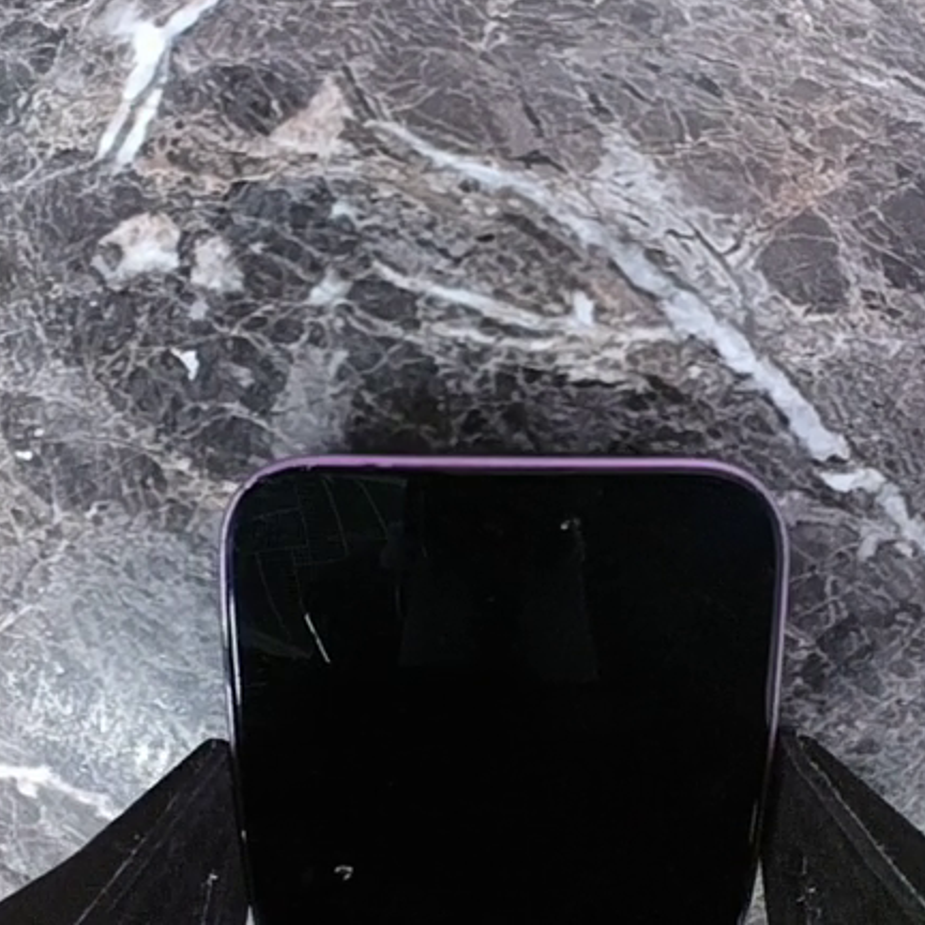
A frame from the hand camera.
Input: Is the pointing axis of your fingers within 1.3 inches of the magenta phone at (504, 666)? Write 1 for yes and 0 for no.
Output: 1
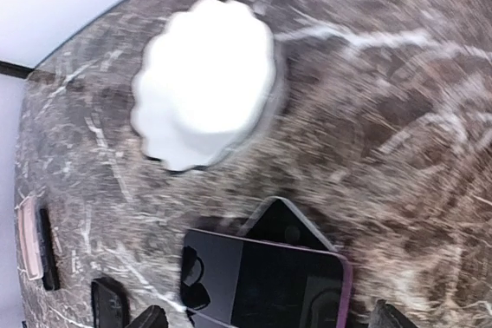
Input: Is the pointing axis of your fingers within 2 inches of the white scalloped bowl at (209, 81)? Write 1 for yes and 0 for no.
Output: 0
